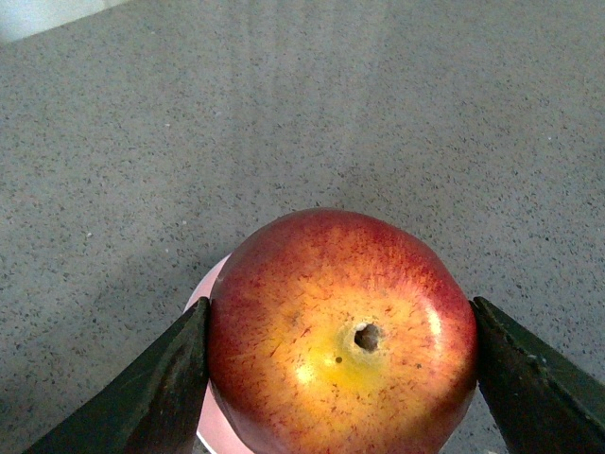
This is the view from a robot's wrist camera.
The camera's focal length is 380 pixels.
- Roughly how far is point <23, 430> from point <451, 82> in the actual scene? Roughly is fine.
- Roughly 42 centimeters
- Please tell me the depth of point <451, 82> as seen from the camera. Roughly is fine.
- Roughly 37 centimeters
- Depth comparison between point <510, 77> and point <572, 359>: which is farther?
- Point <510, 77>
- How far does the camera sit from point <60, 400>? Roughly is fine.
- Roughly 19 centimeters
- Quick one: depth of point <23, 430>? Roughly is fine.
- Roughly 19 centimeters
